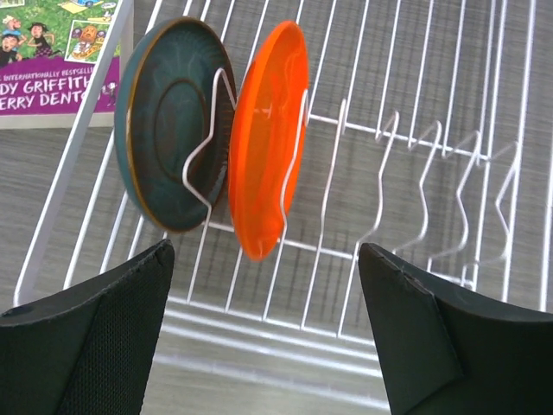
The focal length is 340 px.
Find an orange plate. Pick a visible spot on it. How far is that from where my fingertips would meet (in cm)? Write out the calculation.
Where the fingertips would meet: at (269, 251), depth ~ 14.9 cm
Orange plate: at (277, 78), depth ~ 20.6 cm
Forward = object depth - fingertip depth = 20.6 - 14.9 = 5.7 cm
Right of the fingertips ~ 0.4 cm
Down from the fingertips ~ -9.8 cm
Total distance = sqrt(forward**2 + right**2 + down**2) = sqrt(5.7**2 + 0.4**2 + (-9.8)**2) = 11.3 cm
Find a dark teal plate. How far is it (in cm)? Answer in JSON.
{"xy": [166, 86], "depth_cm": 20.2}
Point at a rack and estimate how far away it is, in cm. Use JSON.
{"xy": [334, 343], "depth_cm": 27.8}
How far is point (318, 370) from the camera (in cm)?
27.4
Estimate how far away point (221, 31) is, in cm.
31.7
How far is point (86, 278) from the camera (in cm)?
27.2
